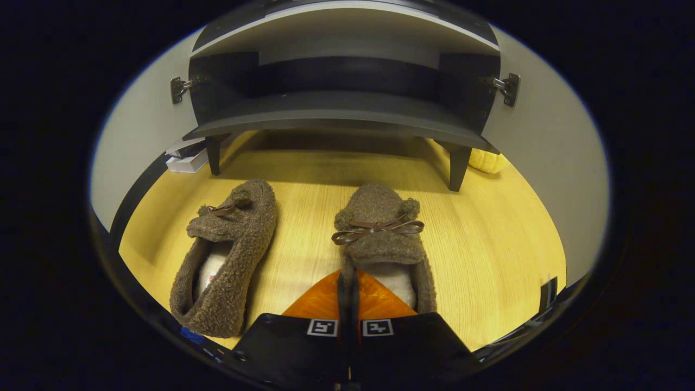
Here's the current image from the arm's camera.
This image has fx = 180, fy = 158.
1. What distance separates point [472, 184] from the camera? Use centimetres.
Approx. 29.2 centimetres.
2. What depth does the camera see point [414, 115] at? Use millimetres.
Approx. 207 millimetres.
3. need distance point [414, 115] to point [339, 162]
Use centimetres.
Approx. 16.1 centimetres.
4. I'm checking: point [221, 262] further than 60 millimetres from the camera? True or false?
True.
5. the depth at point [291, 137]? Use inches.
Approx. 14.8 inches.
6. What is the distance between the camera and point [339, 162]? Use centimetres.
Approx. 30.7 centimetres.
